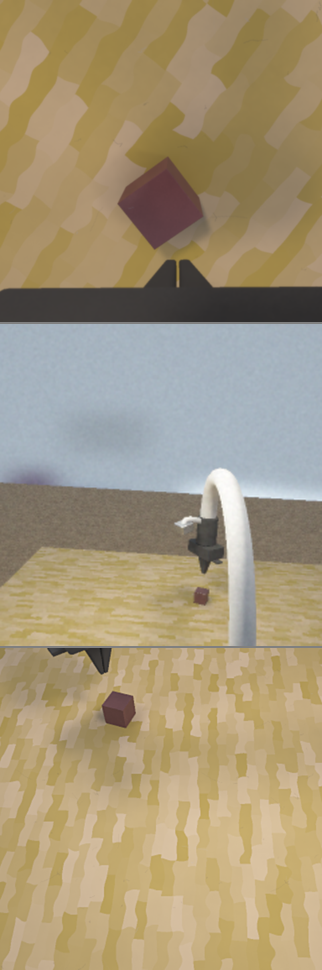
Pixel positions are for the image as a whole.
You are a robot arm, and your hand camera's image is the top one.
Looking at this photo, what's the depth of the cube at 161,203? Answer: 192 millimetres.
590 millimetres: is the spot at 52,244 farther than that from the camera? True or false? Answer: False.
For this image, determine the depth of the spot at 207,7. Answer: 202 millimetres.
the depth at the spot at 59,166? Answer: 226 millimetres.
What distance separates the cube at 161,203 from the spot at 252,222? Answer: 74 millimetres.
